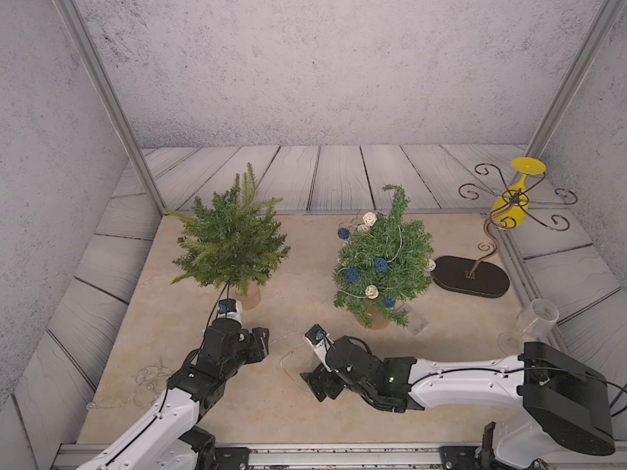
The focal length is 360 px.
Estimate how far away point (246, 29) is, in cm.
84.2
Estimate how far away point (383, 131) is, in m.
1.05
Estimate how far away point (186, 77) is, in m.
0.93
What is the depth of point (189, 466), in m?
0.62
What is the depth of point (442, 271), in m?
1.05
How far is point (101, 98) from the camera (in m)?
0.93
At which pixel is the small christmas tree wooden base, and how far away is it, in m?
(371, 313), 0.835 m
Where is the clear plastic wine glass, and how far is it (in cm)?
(538, 316), 77.5 cm
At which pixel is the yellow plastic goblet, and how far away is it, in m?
(510, 208), 0.840 m
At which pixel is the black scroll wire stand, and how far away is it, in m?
(515, 203), 0.822 m
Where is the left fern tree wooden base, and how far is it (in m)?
(234, 239), 0.722 m
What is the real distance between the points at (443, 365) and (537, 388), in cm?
14.1
